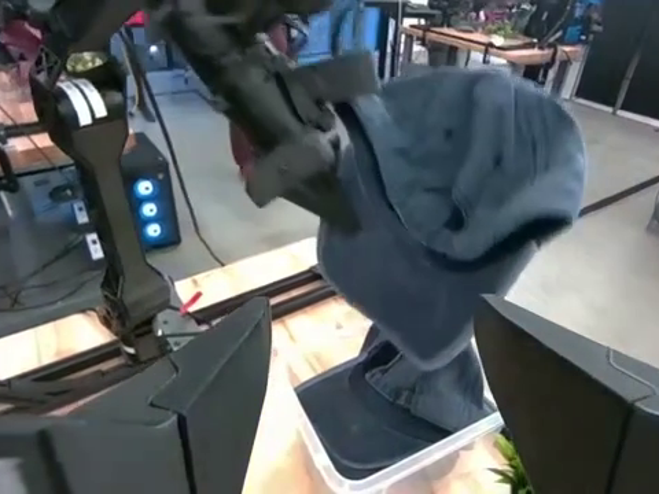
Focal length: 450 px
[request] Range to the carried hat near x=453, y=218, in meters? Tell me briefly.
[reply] Roughly 0.314 meters.
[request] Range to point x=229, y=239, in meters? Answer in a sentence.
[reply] Point x=229, y=239 sits about 2.538 meters away.
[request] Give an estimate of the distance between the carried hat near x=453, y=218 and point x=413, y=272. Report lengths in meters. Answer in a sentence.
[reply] I get 0.050 meters.
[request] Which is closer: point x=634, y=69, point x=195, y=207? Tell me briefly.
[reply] Point x=195, y=207, it seems.
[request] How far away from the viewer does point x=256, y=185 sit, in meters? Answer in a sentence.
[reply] I'd estimate 0.283 meters.
